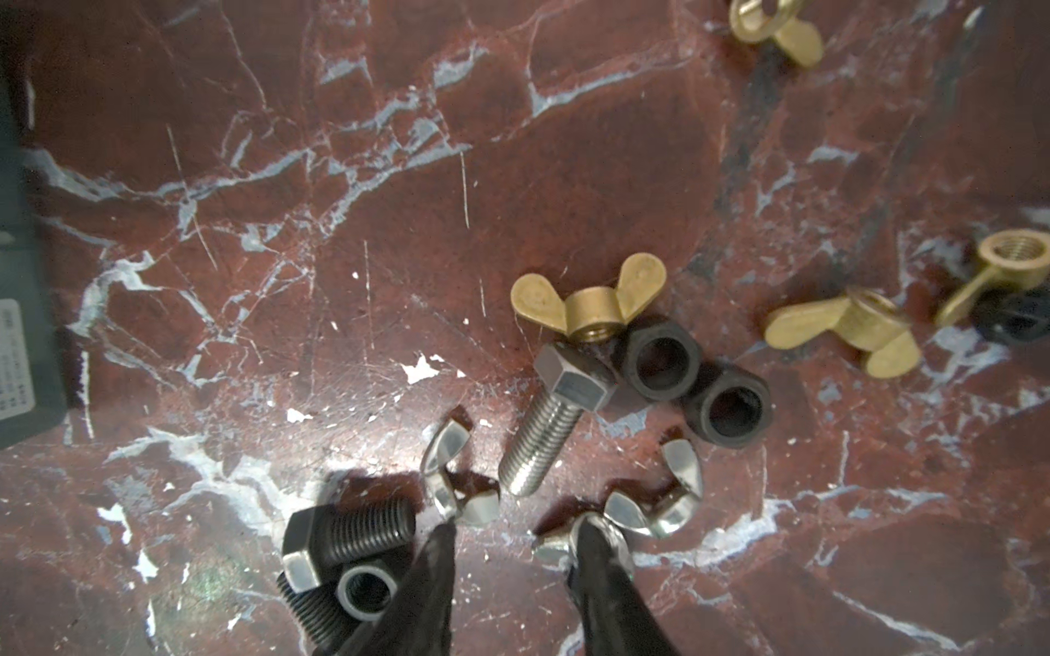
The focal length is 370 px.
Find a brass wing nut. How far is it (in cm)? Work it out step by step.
Pixel: (592, 315)
Edges: (521, 315), (661, 289)
Apparent size = √((661 − 521)² + (315 − 289)²) = 142 px
Physical size ≈ 4.4 cm
Depth = focal length × physical size ÷ apparent size = 370 × 4.4 ÷ 142 = 11.5 cm
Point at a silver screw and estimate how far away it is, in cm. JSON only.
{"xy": [577, 379], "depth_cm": 10.7}
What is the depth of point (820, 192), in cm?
11.7
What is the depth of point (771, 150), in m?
0.116
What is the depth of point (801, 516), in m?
0.139
